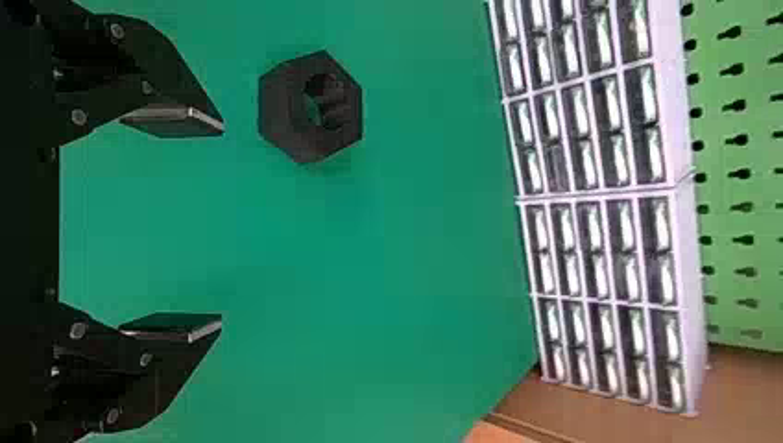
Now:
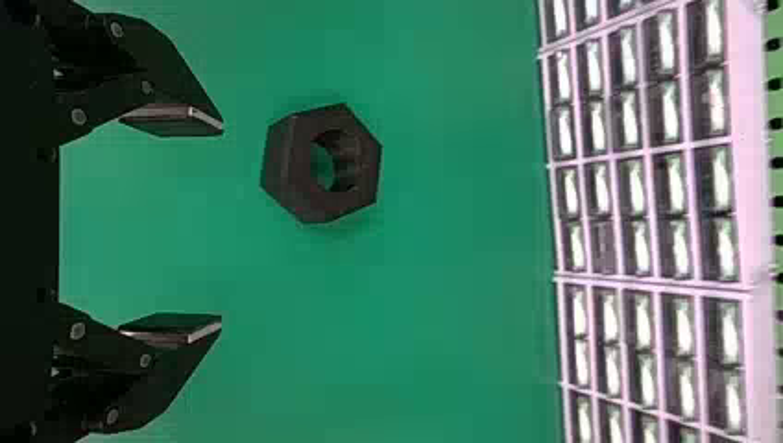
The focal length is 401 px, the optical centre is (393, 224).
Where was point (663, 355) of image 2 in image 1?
[612, 252]
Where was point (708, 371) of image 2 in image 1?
[646, 259]
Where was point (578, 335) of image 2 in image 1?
[542, 248]
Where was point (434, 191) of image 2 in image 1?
[407, 130]
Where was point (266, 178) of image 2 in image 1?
[264, 125]
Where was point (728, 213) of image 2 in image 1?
[655, 123]
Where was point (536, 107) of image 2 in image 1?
[488, 48]
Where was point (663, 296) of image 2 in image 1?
[609, 203]
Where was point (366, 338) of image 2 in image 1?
[365, 263]
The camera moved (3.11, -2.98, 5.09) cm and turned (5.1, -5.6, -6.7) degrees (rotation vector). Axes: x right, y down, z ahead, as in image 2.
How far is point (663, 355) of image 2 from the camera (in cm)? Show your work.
Same point in image 1: (612, 252)
Lens distortion: small
Without the rotation = (612, 252) rotated by (-5.1, 5.6, 6.7) degrees = (662, 321)
Disparity in y = 321 − 355 = -34 px
Pixels from centre = 321 − 224 = 97 px
Depth = (focal length × move down − pixels from centre × move ahead) ÷ disparity = (401 × (-2.98) − 97 × 5.09) ÷ (-34) = (-1194.98 − 493.73) ÷ (-34) = -1688.71 ÷ (-34) = 49.7 cm
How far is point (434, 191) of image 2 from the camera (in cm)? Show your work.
Same point in image 1: (407, 130)
Lens distortion: small
Without the rotation = (407, 130) rotated by (-5.1, 5.6, 6.7) degrees = (455, 171)
Disparity in x = 455 − 434 = 21 px
Pixels from centre = 455 − 393 = 62 px
Depth = (focal length × move right − pixels from centre × move ahead) ÷ disparity = (401 × 3.11 − 62 × 5.09) ÷ 21 = (1247.11 − 315.58) ÷ 21 = 931.53 ÷ 21 = 44.4 cm
